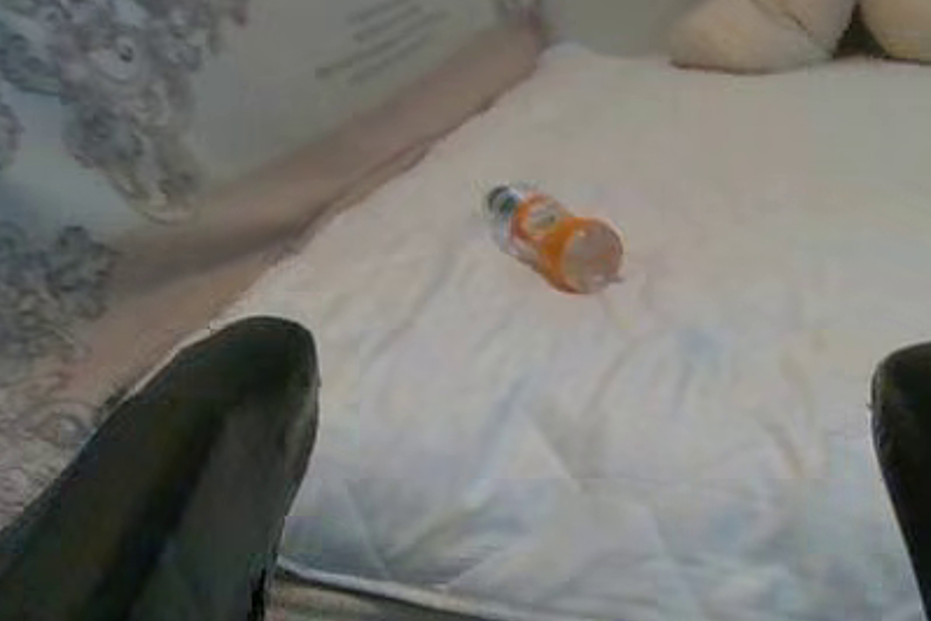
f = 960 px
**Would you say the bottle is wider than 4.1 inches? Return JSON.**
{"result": false}

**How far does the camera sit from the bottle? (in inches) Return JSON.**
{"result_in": 28.7}

